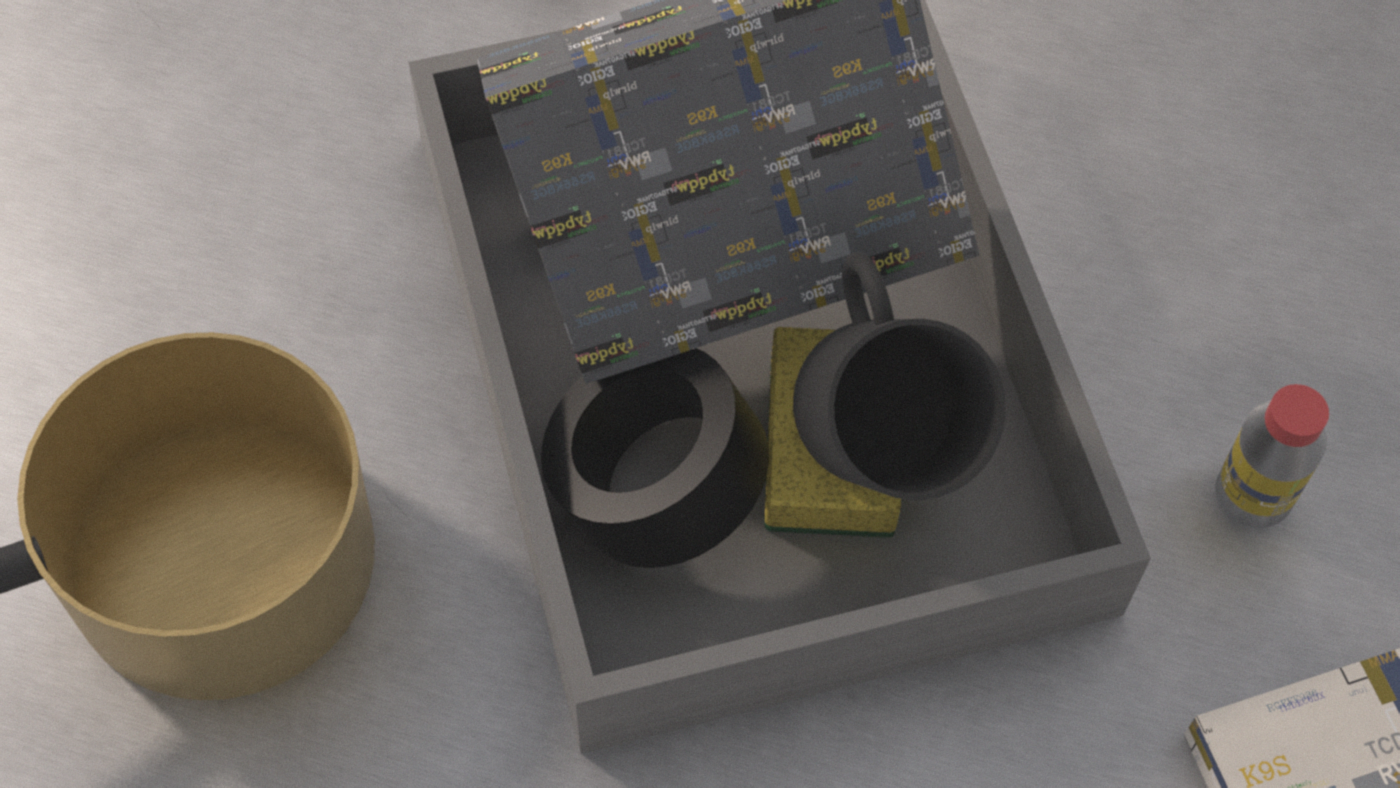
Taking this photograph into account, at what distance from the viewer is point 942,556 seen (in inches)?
46.83

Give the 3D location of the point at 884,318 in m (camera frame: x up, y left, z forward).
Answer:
(0.037, -0.091, 1.080)

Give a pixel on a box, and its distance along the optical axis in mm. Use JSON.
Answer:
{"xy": [725, 165], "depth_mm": 1113}

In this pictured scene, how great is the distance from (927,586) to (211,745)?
386mm

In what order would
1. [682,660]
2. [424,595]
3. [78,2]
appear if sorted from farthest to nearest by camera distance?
1. [78,2]
2. [424,595]
3. [682,660]

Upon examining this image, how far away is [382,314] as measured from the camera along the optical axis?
4.131 feet

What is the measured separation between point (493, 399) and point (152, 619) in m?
0.215

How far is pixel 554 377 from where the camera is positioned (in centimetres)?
123.8

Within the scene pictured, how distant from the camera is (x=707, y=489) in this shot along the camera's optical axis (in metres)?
1.117

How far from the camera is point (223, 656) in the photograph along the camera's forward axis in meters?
1.095

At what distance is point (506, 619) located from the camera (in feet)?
3.842

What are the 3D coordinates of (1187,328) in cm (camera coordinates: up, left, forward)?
(3.8, -28.1, 126.3)

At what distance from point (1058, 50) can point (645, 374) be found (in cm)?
37.1

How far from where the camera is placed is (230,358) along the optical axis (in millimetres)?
1158

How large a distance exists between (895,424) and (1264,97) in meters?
0.359

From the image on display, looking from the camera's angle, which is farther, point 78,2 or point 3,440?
point 78,2

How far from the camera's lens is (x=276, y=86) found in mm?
1334

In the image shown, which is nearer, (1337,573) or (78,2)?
(1337,573)
